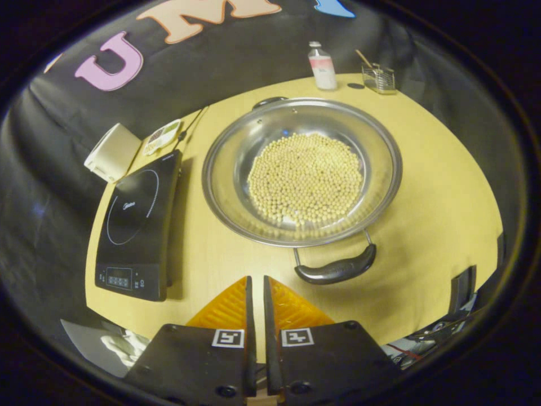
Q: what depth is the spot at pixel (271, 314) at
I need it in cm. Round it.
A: 9 centimetres
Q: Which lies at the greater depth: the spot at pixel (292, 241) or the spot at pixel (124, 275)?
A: the spot at pixel (124, 275)
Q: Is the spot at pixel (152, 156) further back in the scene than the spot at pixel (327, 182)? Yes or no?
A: yes
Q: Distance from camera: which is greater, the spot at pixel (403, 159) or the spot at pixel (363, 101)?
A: the spot at pixel (363, 101)
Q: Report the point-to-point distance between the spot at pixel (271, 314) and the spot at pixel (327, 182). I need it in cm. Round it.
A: 23 centimetres
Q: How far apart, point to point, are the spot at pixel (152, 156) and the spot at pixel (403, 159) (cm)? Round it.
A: 68 centimetres
